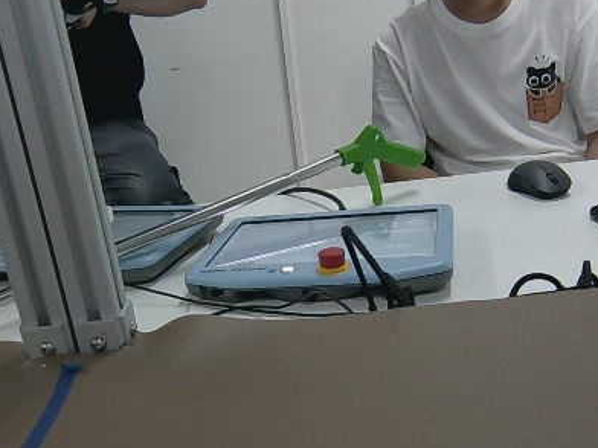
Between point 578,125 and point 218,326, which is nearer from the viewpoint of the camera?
point 218,326

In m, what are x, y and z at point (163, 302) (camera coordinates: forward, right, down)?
(0.804, -0.154, 0.090)

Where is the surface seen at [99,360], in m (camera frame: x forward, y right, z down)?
(0.450, -0.128, 0.088)

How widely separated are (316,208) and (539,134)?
1.882 ft

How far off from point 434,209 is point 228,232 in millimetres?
268

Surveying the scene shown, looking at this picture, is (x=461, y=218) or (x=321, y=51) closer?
(x=461, y=218)

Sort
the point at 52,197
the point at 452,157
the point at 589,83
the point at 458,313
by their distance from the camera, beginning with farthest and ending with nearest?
the point at 452,157 → the point at 589,83 → the point at 458,313 → the point at 52,197

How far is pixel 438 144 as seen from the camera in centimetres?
146.4

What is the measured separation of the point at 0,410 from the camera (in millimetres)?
413

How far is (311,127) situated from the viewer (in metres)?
2.376

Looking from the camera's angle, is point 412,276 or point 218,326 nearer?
point 218,326

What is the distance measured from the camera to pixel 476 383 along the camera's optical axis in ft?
1.255

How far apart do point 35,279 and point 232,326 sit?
129mm

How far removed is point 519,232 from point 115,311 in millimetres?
591

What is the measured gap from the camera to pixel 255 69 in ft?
7.569

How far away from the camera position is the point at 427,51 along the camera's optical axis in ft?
4.654

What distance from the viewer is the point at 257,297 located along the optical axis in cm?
77.1

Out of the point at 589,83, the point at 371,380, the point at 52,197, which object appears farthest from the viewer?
the point at 589,83

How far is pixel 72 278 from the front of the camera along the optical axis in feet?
1.454

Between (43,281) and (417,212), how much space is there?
561mm

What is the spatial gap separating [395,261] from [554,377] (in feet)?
1.262

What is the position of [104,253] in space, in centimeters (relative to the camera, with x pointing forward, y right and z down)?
(44.2, -12.1, 1.9)

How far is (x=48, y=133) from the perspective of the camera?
1.365 ft
